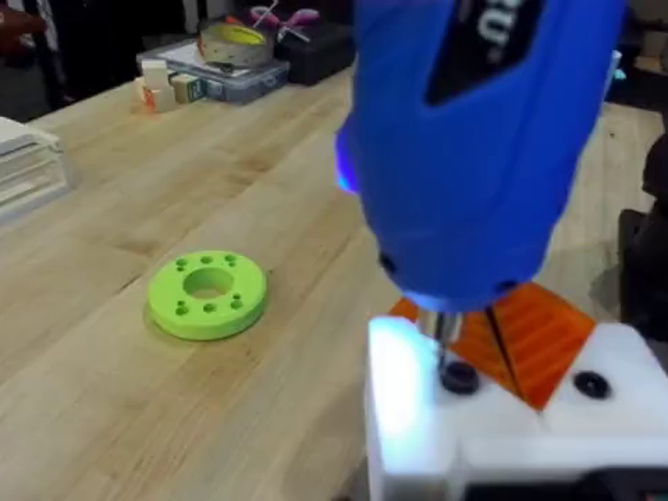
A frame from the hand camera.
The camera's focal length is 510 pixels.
the point at 99,134 range from camera (cm): 62.8
which farther the point at 221,128 or the point at 412,27: point at 221,128
the point at 135,255 camera range (cm): 44.7
the point at 25,390 z distance from camera (cm): 33.0
depth reading for the point at 493,71 (cm): 8.9
true distance the point at 25,390 to the point at 135,255 (cm): 14.7
the point at 153,341 z-depth (cm): 36.9
